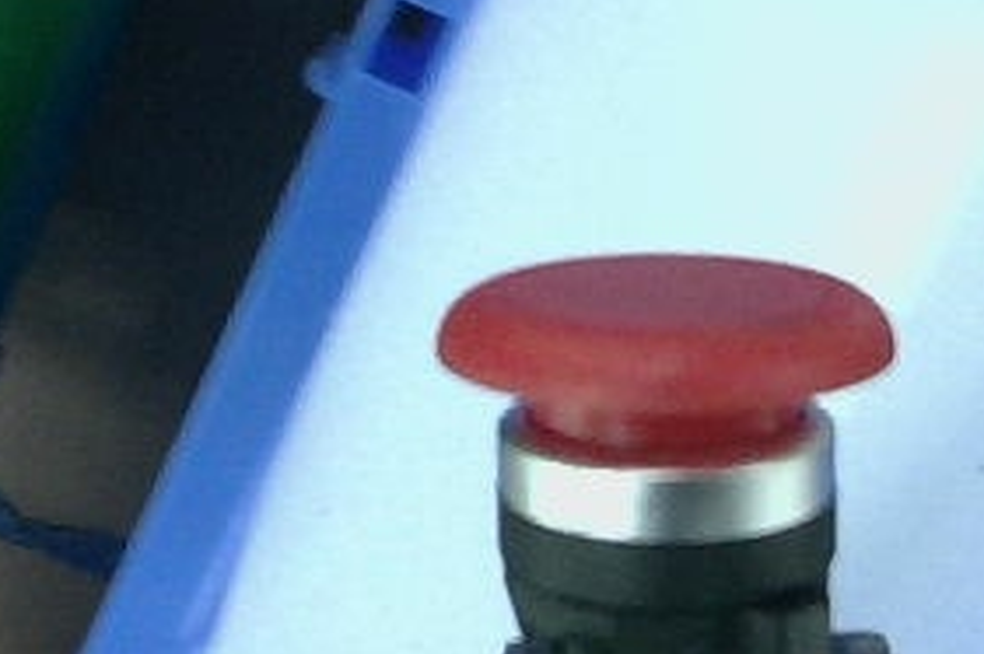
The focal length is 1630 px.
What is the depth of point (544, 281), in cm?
16.9
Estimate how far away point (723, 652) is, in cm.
14.9
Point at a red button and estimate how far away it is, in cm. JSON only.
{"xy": [642, 358], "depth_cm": 15.1}
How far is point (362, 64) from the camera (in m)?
0.198
